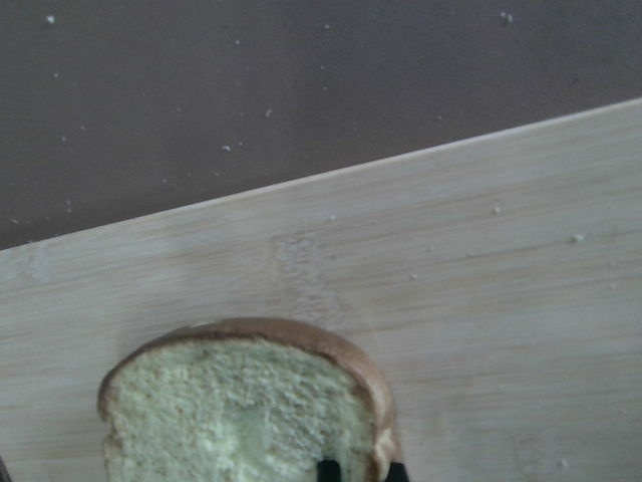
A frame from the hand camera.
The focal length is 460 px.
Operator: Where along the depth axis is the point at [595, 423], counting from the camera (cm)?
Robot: 14.9 cm, roughly.
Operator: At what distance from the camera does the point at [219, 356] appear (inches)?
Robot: The camera is 6.5 in from the point at [219, 356].
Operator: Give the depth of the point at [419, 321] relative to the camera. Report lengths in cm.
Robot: 15.4 cm.
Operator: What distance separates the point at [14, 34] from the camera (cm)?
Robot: I'd estimate 19.4 cm.
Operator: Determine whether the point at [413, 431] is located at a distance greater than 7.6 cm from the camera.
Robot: Yes
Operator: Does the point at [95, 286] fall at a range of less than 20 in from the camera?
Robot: Yes
